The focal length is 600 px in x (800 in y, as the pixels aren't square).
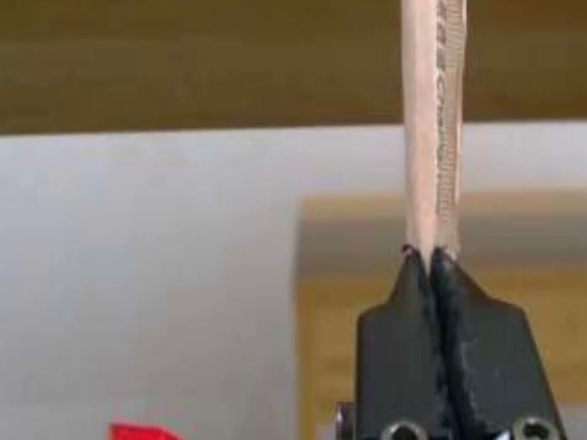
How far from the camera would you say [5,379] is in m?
0.974

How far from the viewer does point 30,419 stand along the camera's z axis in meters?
0.985

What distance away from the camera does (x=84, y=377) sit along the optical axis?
3.189ft

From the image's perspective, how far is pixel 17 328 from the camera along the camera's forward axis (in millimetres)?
962
